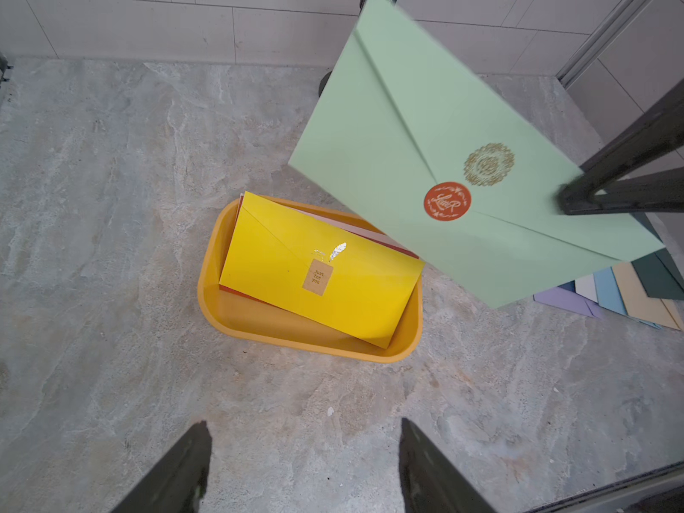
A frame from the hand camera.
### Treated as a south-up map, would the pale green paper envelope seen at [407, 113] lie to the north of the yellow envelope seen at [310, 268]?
No

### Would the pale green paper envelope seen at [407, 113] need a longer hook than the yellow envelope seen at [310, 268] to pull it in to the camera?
No

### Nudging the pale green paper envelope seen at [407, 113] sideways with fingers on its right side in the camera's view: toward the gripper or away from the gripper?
Toward the gripper

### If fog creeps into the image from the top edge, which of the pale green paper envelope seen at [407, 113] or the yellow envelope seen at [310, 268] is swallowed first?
The pale green paper envelope

